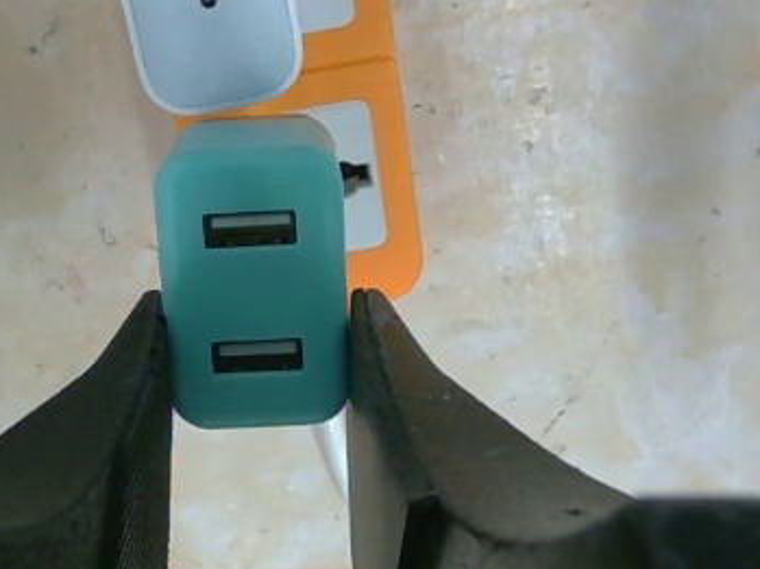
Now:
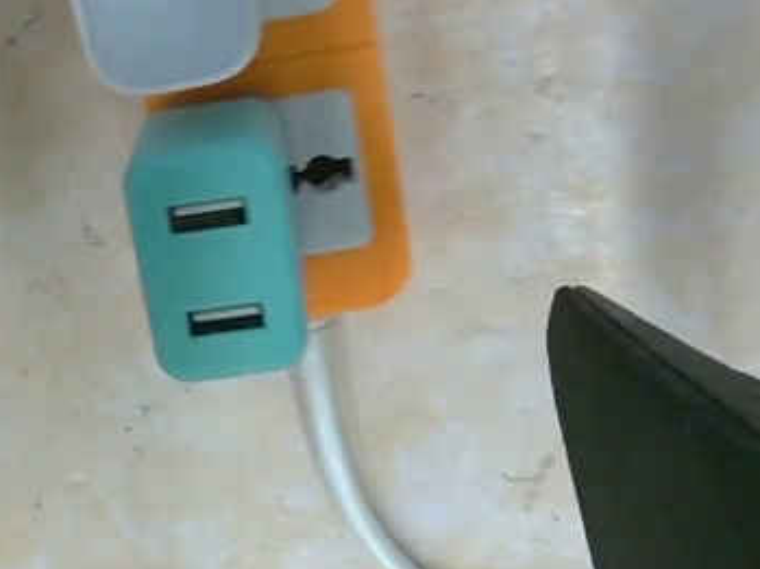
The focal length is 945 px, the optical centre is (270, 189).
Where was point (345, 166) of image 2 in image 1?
[362, 171]
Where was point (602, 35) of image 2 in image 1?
[591, 51]
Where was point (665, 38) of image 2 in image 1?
[649, 53]
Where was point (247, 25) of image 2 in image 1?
[292, 51]
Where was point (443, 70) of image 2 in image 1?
[443, 82]
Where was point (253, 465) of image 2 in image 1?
[257, 452]
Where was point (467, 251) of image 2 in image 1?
[462, 251]
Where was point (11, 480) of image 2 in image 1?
hidden
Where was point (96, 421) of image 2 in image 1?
hidden
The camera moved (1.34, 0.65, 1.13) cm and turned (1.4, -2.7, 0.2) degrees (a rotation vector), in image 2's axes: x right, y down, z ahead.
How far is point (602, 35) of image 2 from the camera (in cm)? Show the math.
In image 1: (591, 51)
Lens distortion: small
Corrected for the turn = (591, 51) rotated by (-1.4, 2.7, -0.2) degrees = (640, 71)
Shift in x = 640 - 602 = 38 px
Pixels from centre = 640 - 270 = 370 px
Depth = (focal length * move right - pixels from centre * move ahead) / shift = (945 * 1.34 - 370 * 1.13) / 38 = (1266.3 - 418.1) / 38 = 848.2 / 38 = 22.3 cm
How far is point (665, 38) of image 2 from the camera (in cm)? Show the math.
In image 1: (649, 53)
Lens distortion: small
Corrected for the turn = (649, 53) rotated by (-1.4, 2.7, -0.2) degrees = (700, 73)
Shift in x = 700 - 665 = 35 px
Pixels from centre = 700 - 270 = 430 px
Depth = (focal length * move right - pixels from centre * move ahead) / shift = (945 * 1.34 - 430 * 1.13) / 35 = (1266.3 - 485.9) / 35 = 780.4 / 35 = 22.3 cm
